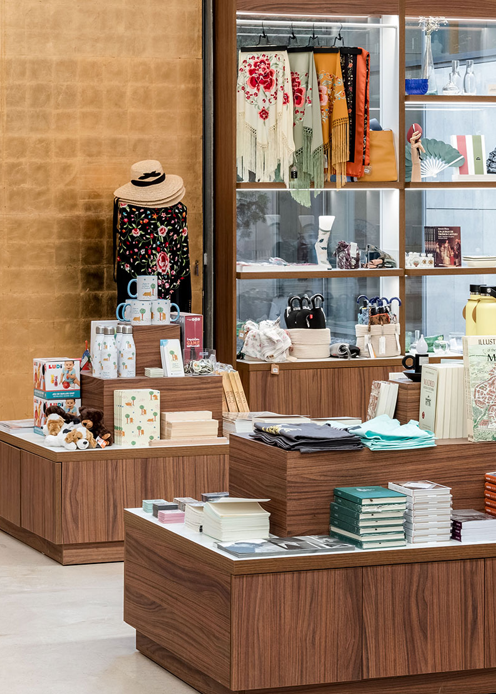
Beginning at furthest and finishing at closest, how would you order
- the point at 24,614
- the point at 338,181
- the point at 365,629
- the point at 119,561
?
the point at 338,181 → the point at 119,561 → the point at 24,614 → the point at 365,629

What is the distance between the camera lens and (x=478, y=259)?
8.53 m

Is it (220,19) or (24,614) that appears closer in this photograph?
(24,614)

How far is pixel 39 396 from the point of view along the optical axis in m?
6.06

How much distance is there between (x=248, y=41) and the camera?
8123mm

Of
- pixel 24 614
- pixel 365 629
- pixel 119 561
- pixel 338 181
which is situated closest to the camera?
pixel 365 629

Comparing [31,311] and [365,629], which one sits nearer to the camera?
[365,629]

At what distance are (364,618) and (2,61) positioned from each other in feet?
18.4

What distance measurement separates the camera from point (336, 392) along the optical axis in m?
7.92

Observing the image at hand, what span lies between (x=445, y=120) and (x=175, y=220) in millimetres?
1999

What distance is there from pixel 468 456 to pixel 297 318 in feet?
12.8

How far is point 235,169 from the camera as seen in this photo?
316 inches

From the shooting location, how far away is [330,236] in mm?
8302

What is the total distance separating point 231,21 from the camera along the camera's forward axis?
808 cm

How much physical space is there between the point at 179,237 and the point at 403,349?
167 centimetres

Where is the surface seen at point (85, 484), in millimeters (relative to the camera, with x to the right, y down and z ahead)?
(-712, 605, 5491)

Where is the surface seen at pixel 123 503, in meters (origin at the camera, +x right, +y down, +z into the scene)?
(-0.55, 0.70, 5.56)

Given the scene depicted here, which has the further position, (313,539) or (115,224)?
(115,224)

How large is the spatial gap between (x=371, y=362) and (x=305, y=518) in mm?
4199

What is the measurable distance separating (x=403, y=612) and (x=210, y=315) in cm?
508

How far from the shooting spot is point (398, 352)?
824 centimetres

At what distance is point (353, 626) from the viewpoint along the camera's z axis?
365 cm

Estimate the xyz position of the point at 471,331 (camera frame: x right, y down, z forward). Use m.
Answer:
(0.81, -0.06, 4.54)
